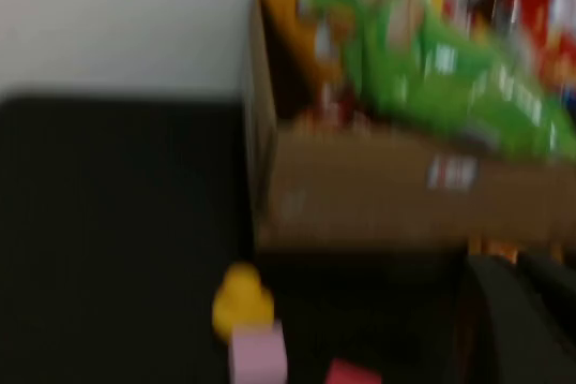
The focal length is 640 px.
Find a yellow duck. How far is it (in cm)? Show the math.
Location: (243, 304)
Opposite edges: (226, 272), (248, 325)
Apparent size = √((248 - 226)² + (325 - 272)²) = 57 px
True size ≈ 4.2 cm
Distance = focal length · true size / apparent size = 640 · 4.2 / 57 = 47.2 cm
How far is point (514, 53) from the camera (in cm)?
46.8
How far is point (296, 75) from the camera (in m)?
0.565
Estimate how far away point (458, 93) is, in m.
0.418
